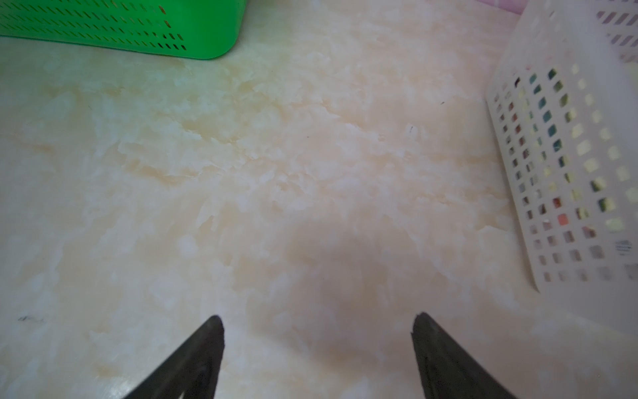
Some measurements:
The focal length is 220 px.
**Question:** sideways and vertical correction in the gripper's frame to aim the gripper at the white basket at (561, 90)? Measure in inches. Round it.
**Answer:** It's 6 inches right and 3 inches up in the gripper's frame.

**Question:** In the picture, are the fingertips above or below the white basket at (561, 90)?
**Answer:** In the picture, the fingertips are below the white basket at (561, 90).

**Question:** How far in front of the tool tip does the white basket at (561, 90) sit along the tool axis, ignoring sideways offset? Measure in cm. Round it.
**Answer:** Around 9 centimetres to go.

